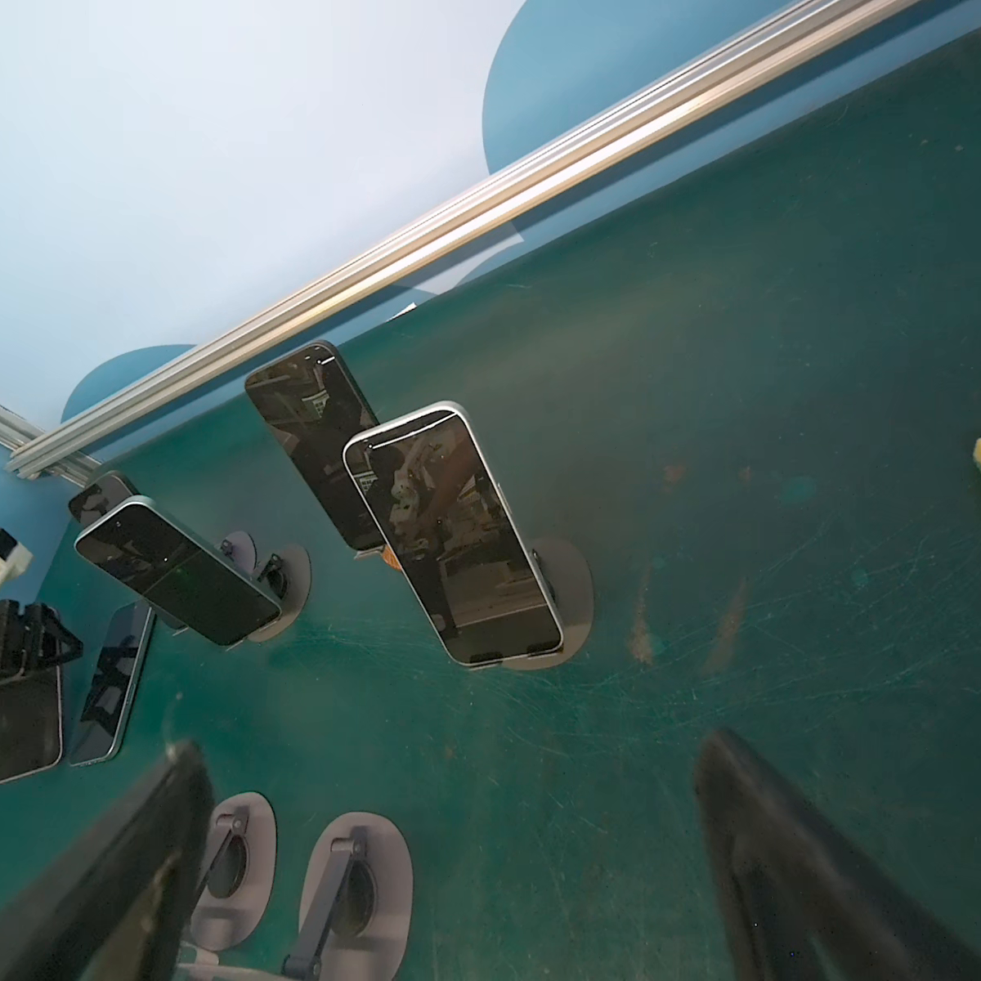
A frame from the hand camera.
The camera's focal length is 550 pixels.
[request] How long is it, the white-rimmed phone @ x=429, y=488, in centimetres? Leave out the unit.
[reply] 14.6
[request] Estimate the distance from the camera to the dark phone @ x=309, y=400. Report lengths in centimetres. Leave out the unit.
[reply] 35.3
